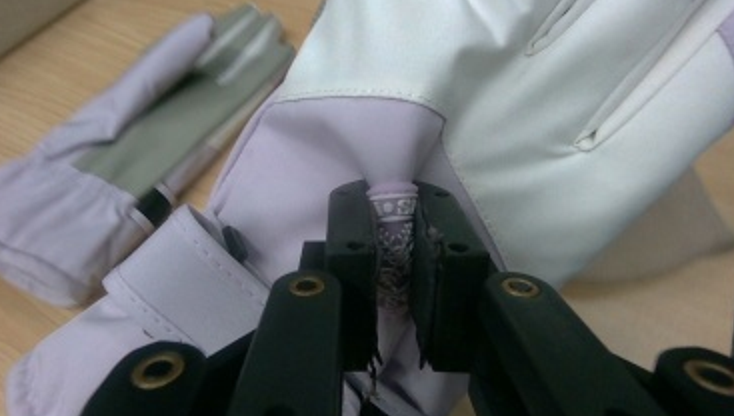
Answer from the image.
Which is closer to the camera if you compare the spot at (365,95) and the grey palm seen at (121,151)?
The spot at (365,95).
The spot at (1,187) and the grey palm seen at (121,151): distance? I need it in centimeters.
Around 6.9 centimeters.
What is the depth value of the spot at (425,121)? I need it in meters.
Around 0.098 meters.
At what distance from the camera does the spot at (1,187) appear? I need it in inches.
Around 9.3 inches.
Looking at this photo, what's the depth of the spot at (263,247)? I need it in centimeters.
Around 13.6 centimeters.
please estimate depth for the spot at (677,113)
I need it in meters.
Around 0.122 meters.
